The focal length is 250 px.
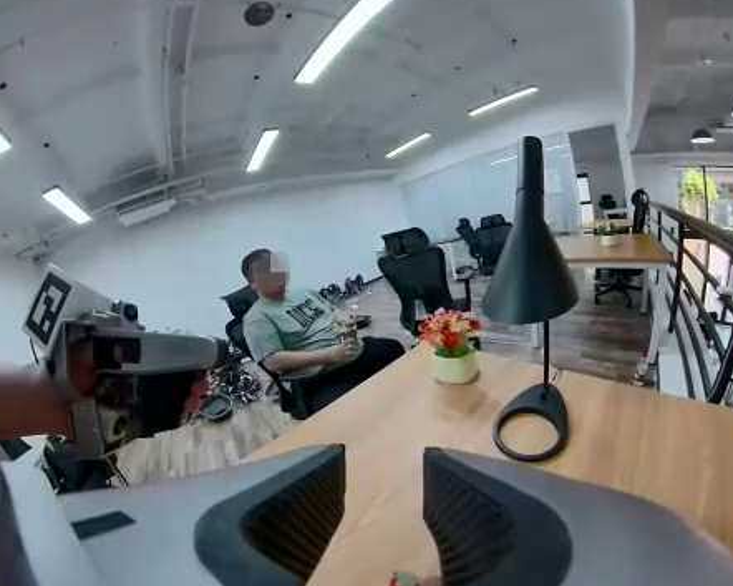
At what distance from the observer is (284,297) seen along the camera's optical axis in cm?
132.6

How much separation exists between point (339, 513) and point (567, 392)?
0.591 m

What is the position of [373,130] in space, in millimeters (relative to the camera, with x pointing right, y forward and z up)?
(120, 5295, 3722)

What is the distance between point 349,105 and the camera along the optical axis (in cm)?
403.8

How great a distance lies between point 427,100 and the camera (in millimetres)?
4238

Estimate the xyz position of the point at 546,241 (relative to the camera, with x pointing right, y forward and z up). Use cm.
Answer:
(24.4, 29.4, 7.7)

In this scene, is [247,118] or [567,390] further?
[247,118]

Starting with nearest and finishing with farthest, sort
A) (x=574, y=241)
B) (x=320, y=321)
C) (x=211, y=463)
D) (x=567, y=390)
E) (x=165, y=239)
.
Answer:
(x=567, y=390), (x=320, y=321), (x=211, y=463), (x=574, y=241), (x=165, y=239)

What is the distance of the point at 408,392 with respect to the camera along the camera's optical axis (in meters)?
0.633

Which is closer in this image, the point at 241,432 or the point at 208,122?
the point at 241,432

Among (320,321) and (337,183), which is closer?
(320,321)

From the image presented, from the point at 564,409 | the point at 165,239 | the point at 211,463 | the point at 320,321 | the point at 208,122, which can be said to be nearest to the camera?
the point at 564,409

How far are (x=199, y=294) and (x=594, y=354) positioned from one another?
5.515m

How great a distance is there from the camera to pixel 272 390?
239.4cm

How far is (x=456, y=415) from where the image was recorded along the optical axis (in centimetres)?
49.4

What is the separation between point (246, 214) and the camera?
4.851 meters

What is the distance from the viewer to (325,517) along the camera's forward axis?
0.076 m

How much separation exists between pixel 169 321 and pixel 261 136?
10.807 ft

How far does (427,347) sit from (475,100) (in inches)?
208.97

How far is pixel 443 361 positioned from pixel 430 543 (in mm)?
423

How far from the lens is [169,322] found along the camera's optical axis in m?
3.761

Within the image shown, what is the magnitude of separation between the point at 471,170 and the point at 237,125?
4.491 metres

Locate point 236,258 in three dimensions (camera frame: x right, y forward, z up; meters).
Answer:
(-2.532, 4.649, 0.716)
